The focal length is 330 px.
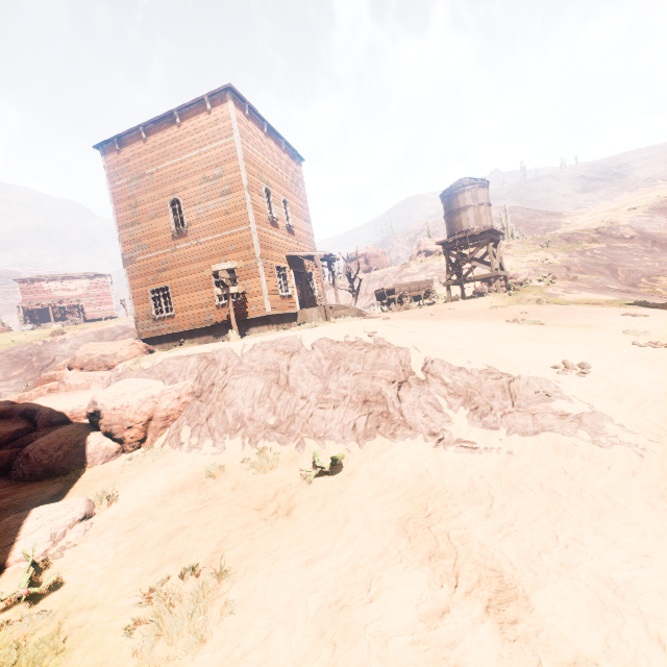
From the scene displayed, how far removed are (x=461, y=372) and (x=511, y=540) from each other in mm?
3571

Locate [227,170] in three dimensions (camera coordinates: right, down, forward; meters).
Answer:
(-4.87, -7.50, 15.34)

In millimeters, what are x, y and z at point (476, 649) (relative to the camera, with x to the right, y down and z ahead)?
(1061, 2341, 2469)

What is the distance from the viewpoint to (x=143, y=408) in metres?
8.68

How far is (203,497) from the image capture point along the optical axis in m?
5.66

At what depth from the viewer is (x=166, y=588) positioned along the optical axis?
3.67m

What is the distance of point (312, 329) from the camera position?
1000cm

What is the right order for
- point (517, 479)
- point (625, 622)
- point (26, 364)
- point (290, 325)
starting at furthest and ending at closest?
point (26, 364) → point (290, 325) → point (517, 479) → point (625, 622)

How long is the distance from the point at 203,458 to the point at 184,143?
1515cm

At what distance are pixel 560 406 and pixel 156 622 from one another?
6.01 m

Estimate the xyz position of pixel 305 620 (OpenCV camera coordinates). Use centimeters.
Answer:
(-25, 257, 298)

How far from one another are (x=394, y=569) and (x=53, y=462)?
875cm

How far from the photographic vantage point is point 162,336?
1758 cm

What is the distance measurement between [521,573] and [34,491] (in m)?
9.35

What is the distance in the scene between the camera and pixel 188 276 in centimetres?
1658

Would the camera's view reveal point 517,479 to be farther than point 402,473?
No

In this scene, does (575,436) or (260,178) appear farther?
(260,178)

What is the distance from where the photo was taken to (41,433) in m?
9.62

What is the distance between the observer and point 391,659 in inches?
98.1

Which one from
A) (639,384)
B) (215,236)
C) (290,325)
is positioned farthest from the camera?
(290,325)

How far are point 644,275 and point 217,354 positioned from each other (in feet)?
102

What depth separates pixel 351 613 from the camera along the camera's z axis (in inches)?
117

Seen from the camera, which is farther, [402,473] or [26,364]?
[26,364]
